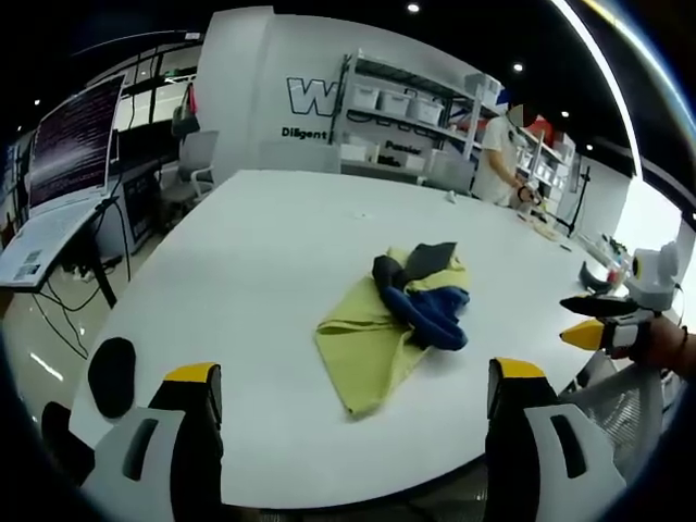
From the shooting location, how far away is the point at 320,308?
11.90 inches

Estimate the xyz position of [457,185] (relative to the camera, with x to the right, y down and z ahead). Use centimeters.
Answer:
(119.7, -86.8, 236.9)

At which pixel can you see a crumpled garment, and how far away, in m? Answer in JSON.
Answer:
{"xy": [404, 314], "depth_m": 0.266}

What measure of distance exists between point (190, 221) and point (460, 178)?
8.632 feet

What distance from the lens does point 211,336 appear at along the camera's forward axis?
0.223 meters

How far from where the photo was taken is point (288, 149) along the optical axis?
109.9 cm

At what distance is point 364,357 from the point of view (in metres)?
0.242

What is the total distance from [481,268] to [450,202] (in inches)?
26.31

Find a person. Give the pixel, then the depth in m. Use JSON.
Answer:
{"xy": [504, 158], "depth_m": 1.222}

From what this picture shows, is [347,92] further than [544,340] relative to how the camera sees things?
Yes

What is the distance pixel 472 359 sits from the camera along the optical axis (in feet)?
0.841

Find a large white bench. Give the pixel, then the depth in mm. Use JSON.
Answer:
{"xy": [251, 283], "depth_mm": 319}

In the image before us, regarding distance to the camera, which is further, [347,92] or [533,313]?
[347,92]

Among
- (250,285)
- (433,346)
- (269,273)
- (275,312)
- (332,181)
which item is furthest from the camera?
(332,181)

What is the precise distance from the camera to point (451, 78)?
2220mm

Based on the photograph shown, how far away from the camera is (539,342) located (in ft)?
0.945

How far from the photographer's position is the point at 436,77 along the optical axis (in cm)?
218.9

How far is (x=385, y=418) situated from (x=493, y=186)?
5.373ft

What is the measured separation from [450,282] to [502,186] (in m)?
1.443

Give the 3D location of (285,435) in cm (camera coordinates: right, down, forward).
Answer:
(-5.9, 15.2, 15.2)
